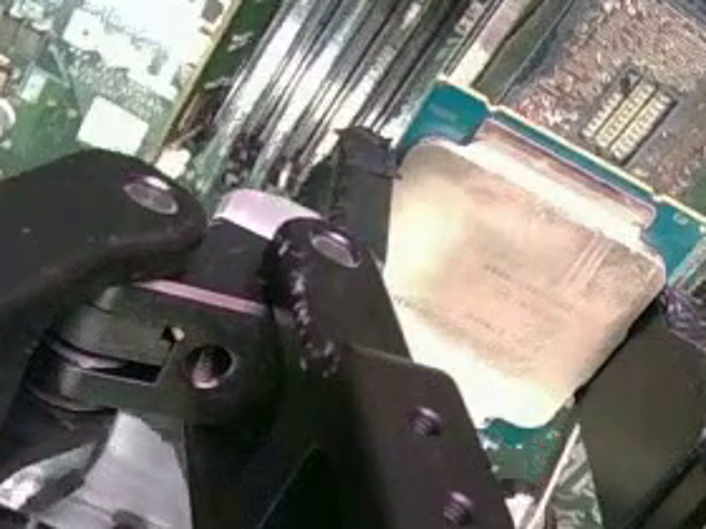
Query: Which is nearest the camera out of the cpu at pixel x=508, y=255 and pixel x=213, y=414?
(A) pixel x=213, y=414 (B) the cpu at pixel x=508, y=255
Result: (A)
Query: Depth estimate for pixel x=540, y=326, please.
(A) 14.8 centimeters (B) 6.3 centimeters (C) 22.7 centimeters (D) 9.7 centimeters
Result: (A)
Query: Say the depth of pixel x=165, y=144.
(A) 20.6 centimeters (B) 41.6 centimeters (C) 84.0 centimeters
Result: (A)
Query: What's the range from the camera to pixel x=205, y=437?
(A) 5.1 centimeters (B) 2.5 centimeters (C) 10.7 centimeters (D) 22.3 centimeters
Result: (C)
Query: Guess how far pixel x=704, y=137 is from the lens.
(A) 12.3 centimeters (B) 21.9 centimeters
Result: (B)
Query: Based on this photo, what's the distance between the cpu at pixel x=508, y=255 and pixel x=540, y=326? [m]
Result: 0.013 meters
